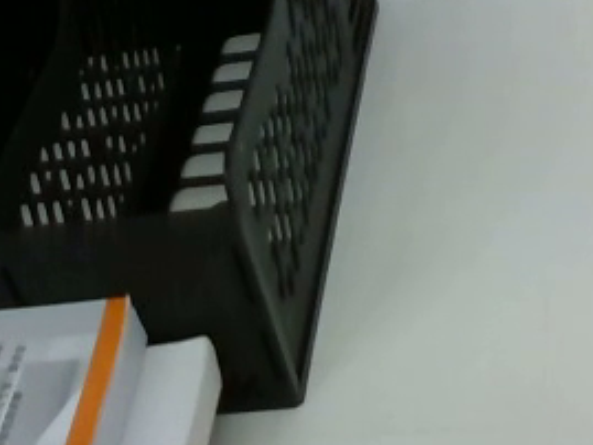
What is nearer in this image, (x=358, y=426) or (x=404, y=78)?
(x=358, y=426)

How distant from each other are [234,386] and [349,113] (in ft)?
0.535

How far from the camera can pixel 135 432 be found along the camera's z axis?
418mm

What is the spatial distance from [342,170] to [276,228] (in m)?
0.108

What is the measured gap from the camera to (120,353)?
428 mm

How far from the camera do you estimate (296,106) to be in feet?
1.625

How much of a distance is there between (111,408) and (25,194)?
11.0 cm

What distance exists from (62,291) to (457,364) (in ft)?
0.454

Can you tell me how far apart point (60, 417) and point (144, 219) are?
6.8cm

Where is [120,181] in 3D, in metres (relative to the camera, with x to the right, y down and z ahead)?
(-0.075, -0.018, 0.570)

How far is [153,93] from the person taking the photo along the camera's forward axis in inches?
24.67

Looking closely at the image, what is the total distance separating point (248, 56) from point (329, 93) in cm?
10.2

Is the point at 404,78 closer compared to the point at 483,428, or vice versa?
the point at 483,428

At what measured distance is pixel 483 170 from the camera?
21.46 inches

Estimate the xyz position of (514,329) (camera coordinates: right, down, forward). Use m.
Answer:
(0.076, 0.038, 0.473)

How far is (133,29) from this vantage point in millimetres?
630

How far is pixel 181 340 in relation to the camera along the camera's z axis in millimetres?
451

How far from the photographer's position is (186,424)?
0.418 metres

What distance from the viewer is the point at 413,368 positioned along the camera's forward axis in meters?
0.469

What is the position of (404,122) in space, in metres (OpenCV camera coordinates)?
(0.046, -0.043, 0.584)
